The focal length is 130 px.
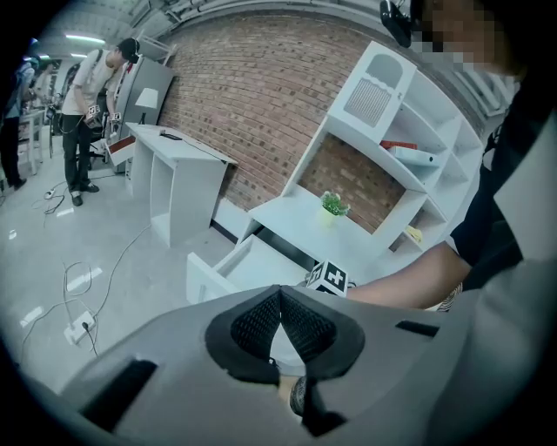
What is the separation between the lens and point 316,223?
2.226 feet

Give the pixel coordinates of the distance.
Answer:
[91,87]

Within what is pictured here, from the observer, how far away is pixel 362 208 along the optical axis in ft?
2.963

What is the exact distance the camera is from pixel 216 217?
1.299 metres

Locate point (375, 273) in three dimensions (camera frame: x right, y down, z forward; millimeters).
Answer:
(482, 262, 540)

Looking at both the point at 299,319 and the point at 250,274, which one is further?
the point at 250,274

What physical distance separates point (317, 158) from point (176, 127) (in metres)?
1.671

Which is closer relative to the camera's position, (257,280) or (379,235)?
(257,280)

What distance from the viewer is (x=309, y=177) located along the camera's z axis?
95.3 centimetres

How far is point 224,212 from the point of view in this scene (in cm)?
126.2

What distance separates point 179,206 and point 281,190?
0.771 m

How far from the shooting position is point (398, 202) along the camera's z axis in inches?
28.86

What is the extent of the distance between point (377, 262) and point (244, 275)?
0.755m

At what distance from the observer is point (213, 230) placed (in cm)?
131.3

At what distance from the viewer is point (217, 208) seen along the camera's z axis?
1.268m

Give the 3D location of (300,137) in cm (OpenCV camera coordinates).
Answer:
(16.8, -62.7, 87.8)

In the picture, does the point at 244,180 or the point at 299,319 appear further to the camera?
the point at 244,180

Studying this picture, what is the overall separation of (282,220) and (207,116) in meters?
1.362
